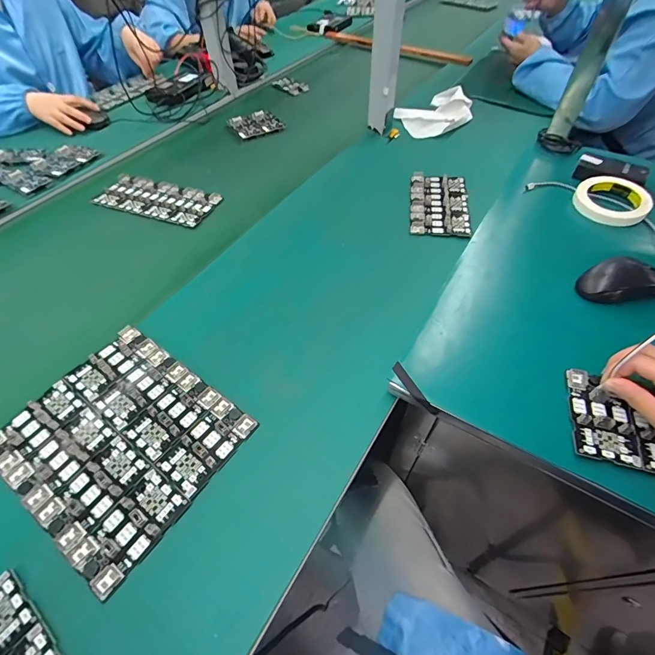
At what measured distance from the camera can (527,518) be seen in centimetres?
78.7

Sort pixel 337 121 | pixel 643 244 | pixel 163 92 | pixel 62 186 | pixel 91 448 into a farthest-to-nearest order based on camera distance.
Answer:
pixel 163 92 → pixel 337 121 → pixel 62 186 → pixel 643 244 → pixel 91 448

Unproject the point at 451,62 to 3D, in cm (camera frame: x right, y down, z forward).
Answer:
(35.8, -76.3, 107.5)

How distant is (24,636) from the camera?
30.4cm

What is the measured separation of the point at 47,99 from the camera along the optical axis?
0.833 metres

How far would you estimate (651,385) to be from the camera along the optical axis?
355mm

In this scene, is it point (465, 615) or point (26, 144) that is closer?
point (465, 615)

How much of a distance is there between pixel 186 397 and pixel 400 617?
0.372 metres

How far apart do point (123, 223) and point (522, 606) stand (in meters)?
1.179

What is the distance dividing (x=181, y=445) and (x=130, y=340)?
16.8cm

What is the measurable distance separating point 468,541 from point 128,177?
1109mm

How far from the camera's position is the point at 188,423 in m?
0.413

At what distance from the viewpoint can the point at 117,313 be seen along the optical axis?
2.013 feet

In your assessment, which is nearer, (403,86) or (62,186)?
(62,186)

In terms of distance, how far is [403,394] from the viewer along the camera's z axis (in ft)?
1.366

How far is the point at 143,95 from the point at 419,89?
793 millimetres

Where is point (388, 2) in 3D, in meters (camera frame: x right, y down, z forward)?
(0.102, -0.547, 0.629)

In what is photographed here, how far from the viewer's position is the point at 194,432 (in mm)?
406

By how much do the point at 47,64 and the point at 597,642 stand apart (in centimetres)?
186.4

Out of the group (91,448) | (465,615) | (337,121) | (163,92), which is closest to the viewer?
(91,448)

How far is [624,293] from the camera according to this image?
18.45 inches

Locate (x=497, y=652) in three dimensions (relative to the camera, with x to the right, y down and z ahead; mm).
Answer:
(197, 376, 432)

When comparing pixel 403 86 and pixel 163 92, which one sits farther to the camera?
pixel 403 86
